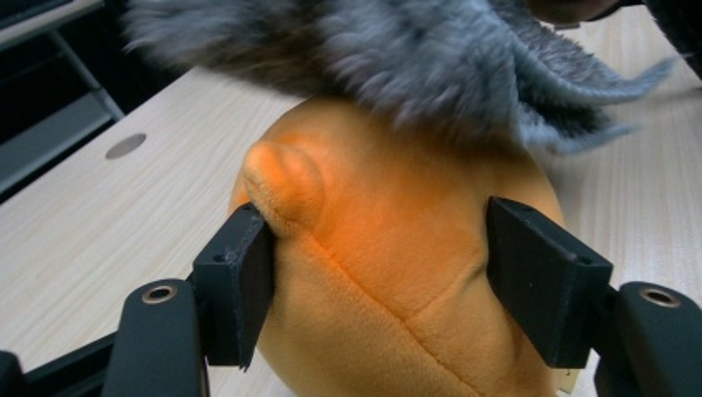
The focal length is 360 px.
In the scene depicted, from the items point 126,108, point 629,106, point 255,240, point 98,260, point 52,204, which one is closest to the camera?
point 255,240

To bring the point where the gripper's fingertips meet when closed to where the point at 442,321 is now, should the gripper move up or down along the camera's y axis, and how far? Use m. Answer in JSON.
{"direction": "down", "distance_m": 0.019}

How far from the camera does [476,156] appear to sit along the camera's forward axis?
9.3 centimetres

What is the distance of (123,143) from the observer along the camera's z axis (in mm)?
427

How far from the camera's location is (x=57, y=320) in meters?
0.24

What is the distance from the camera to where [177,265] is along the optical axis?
0.24 metres

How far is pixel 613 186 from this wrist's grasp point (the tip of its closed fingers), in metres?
0.16

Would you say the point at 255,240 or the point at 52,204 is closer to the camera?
the point at 255,240

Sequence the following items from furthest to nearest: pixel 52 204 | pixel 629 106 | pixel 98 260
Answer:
1. pixel 52 204
2. pixel 98 260
3. pixel 629 106

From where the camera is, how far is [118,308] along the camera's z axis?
0.23 m

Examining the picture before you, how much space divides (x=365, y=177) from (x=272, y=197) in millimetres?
22

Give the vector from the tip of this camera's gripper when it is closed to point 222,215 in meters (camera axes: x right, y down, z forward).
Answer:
(-0.106, 0.005, 0.157)

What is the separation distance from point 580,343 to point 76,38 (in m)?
2.10

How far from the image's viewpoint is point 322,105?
92 mm

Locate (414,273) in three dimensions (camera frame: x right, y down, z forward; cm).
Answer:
(1.4, 1.7, 8.0)

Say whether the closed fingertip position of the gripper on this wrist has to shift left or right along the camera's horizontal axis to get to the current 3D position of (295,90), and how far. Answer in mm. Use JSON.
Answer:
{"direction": "left", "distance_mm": 24}

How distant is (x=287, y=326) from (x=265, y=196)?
0.03 m

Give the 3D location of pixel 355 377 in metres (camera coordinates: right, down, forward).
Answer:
(0.001, 0.040, 0.079)

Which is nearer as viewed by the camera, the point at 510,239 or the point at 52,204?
the point at 510,239

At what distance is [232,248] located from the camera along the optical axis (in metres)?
0.07

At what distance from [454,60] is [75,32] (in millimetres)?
2048

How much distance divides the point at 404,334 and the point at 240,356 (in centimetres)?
3.4

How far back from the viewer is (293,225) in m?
0.08

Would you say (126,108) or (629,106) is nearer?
(629,106)

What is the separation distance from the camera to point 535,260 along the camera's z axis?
2.94 inches

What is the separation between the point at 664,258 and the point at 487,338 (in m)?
0.14

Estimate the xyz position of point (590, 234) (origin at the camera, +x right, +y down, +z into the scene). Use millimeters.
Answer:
(120, 18, 178)
